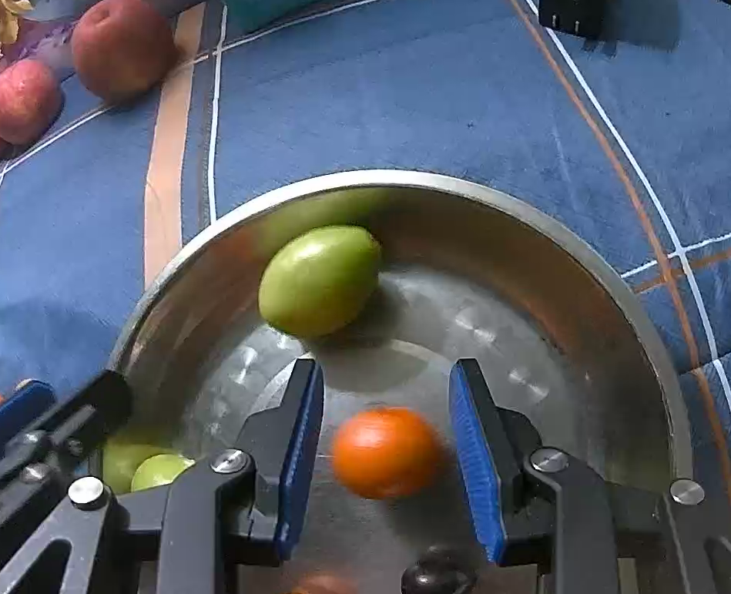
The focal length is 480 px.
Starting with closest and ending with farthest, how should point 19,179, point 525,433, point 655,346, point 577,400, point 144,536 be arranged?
1. point 144,536
2. point 525,433
3. point 655,346
4. point 577,400
5. point 19,179

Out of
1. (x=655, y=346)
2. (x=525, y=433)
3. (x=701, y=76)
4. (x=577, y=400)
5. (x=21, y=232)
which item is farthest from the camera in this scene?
(x=21, y=232)

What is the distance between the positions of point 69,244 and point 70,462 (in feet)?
0.623

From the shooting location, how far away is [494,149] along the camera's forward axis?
20.5cm

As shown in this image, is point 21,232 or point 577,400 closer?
point 577,400

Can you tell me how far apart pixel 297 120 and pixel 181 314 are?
0.391ft

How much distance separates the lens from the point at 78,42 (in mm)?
249

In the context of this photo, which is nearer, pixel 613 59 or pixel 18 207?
pixel 613 59

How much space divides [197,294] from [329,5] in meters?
0.211

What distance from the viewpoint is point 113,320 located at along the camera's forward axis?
231 millimetres

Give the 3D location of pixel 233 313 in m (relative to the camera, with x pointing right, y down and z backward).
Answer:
(-0.060, 0.008, -0.210)

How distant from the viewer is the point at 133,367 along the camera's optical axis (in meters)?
0.193

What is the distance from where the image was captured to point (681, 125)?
0.604ft

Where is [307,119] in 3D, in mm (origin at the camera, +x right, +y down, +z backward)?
(-31, -94, -239)

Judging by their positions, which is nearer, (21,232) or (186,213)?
(186,213)

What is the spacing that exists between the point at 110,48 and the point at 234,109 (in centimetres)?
10.9

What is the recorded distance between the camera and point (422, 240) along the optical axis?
190 millimetres

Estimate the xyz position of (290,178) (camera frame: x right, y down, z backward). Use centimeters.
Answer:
(-3.8, -5.8, -22.8)

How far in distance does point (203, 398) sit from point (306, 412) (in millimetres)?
123

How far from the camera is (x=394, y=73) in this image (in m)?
0.235

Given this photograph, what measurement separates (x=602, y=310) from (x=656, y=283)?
42 mm

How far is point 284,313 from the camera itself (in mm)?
179

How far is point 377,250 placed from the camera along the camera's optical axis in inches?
7.08
